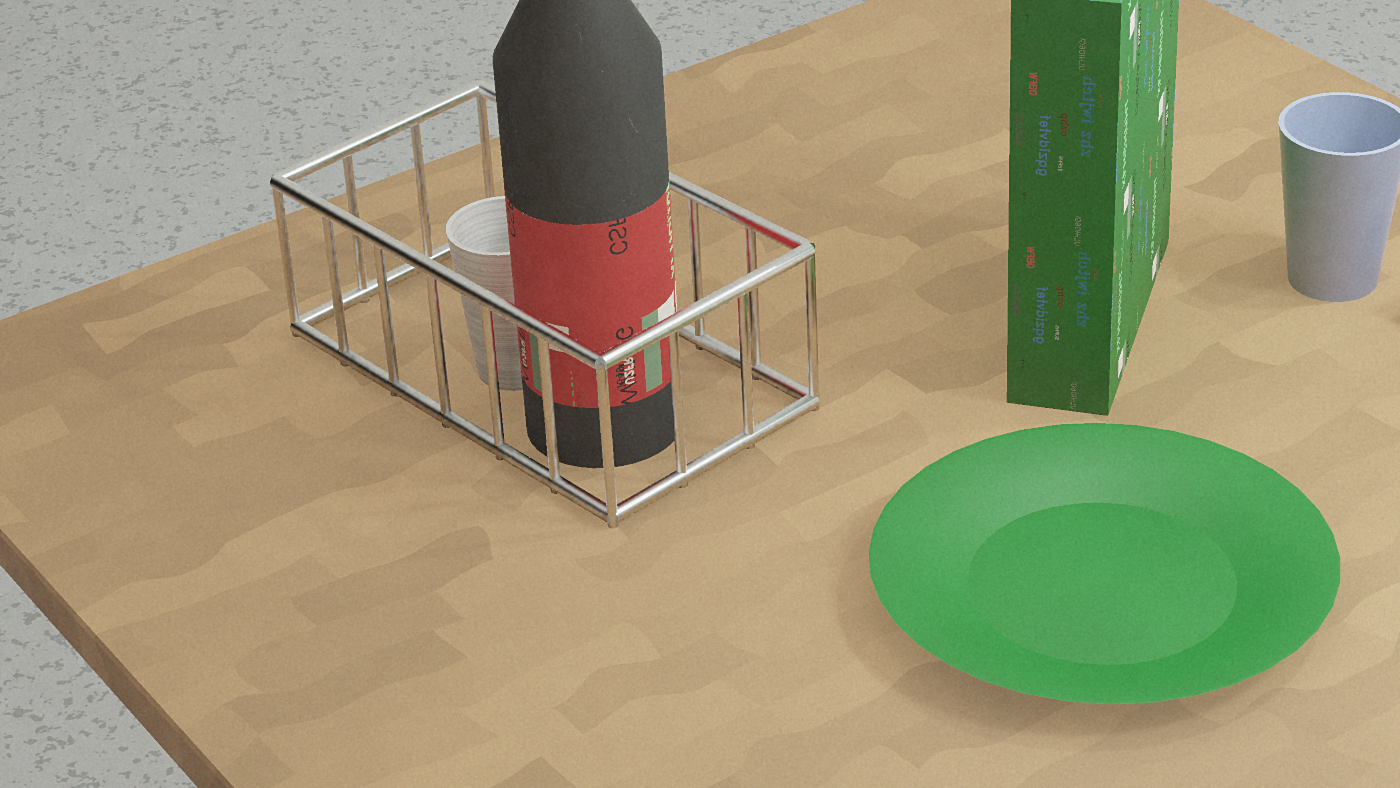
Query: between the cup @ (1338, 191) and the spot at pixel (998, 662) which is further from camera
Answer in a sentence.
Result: The cup @ (1338, 191) is farther.
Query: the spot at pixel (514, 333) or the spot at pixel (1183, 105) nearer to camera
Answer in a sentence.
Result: The spot at pixel (514, 333) is nearer.
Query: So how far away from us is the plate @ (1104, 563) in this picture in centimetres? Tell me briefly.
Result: Maybe 162 centimeters.
